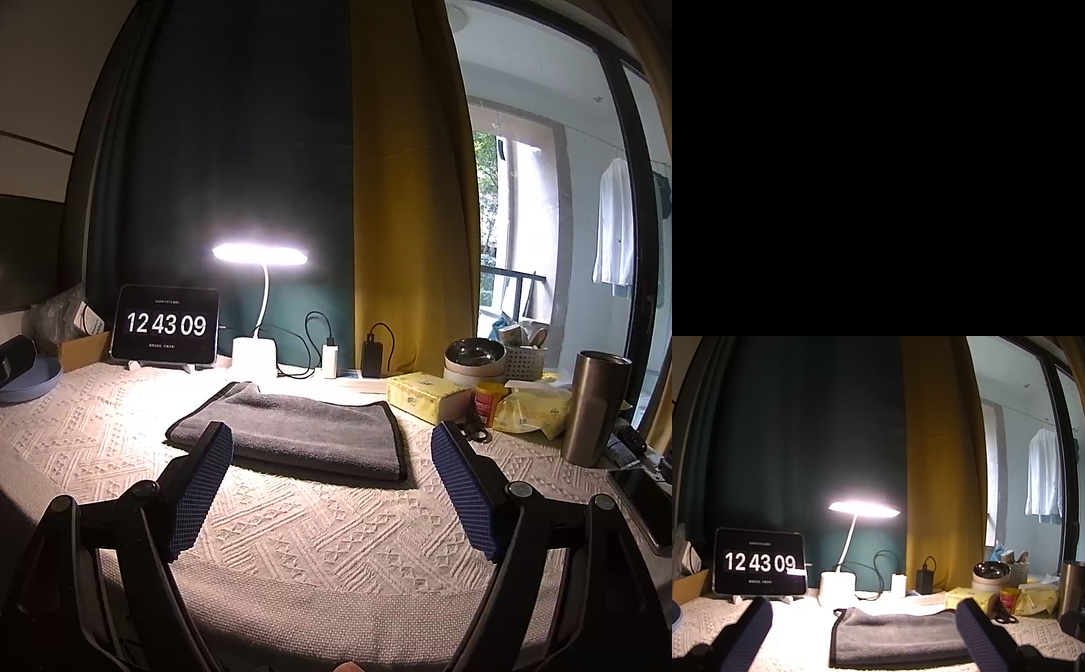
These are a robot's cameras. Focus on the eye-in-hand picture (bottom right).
So how far is the tablet clock near (759, 562) from the lit white lamp near (838, 583)? Tell me briefly. Answer: Best guess: 0.217 meters.
Camera-to-lit white lamp near (838, 583) range? Tell me briefly. Answer: That's 0.598 meters.
Which is closest to the camera between the tablet clock near (759, 562) and the spot at (679, 588)? Tell me briefly. Answer: The spot at (679, 588) is closest.
